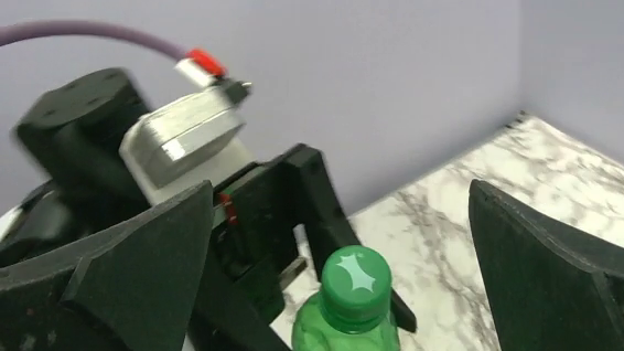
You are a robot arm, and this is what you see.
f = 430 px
| the green cap breadth (inches) | 1 |
